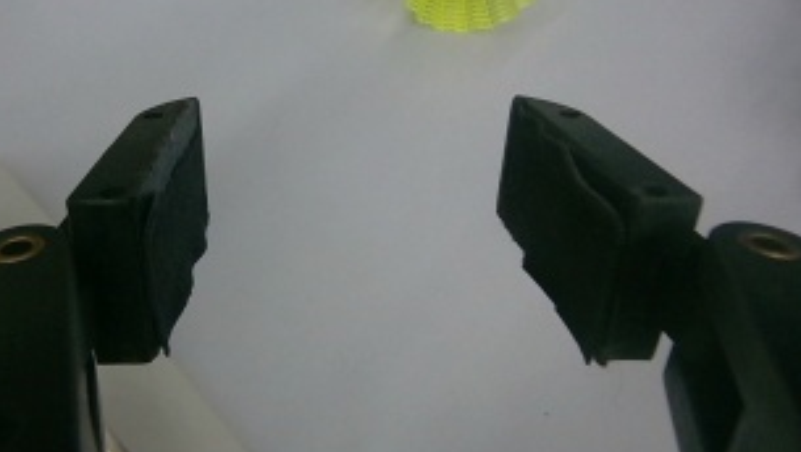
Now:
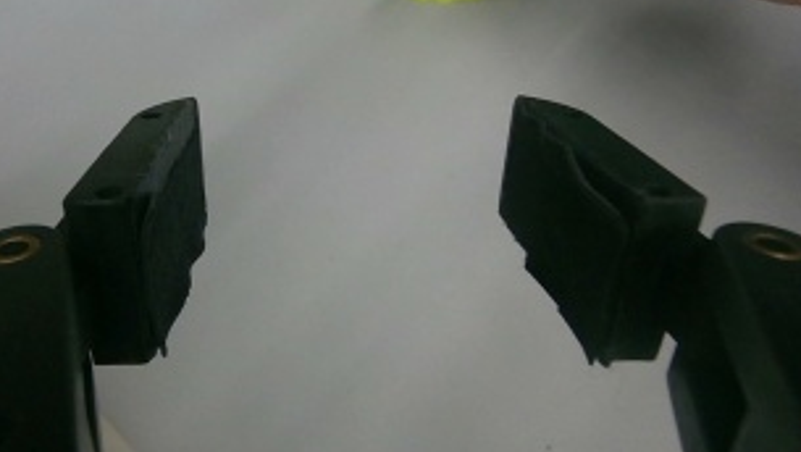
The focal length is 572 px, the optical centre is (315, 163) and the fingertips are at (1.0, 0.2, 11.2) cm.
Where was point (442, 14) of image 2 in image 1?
[458, 42]
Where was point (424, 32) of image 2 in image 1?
[440, 58]
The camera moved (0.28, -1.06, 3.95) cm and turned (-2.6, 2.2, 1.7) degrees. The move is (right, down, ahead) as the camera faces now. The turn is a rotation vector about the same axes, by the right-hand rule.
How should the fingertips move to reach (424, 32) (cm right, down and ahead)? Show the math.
Same point in image 1: (440, 58)
Lens distortion: small
Corrected for the turn = (440, 58) rotated by (2.6, -2.2, -1.7) degrees = (415, 28)
Parallax in x = 415 - 424 = -9 px, too small to triangulate
Estimated depth ≈ 24.6 cm
Right of the camera = (x - centre x) * depth / focal length = (424 - 315) * 24.6 / 572 = 4.7 cm
Down from the camera = (y - centre y) * depth / focal length = (32 - 163) * 24.6 / 572 = -5.6 cm
From the fingertips = (right, down, depth) - fingertips = (4.7, -5.6, 24.6) - (1.0, 0.2, 11.2) = (3.7, -5.8, 13.4) cm
Is that point where the fingertips would close? no
